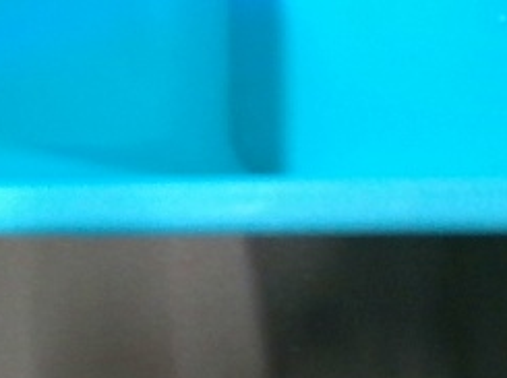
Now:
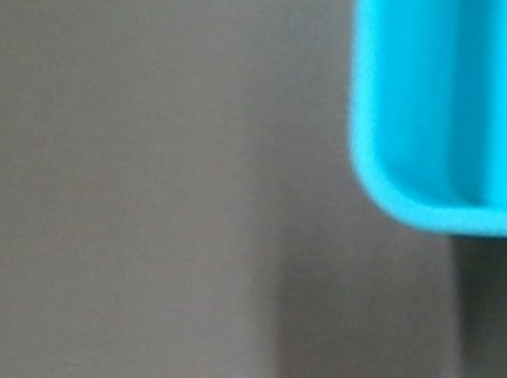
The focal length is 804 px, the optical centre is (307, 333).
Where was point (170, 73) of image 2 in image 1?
out of view
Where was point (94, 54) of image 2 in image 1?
out of view
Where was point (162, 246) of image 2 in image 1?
out of view
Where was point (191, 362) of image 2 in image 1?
out of view
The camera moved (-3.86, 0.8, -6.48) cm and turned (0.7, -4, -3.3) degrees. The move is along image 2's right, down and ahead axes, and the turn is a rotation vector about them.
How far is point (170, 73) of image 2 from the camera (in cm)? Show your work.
Match in image 1: out of view, so can't triangulate
Estimated depth ≈ 24.3 cm
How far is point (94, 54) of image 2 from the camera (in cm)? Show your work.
Match in image 1: out of view, so can't triangulate
Estimated depth ≈ 24.7 cm
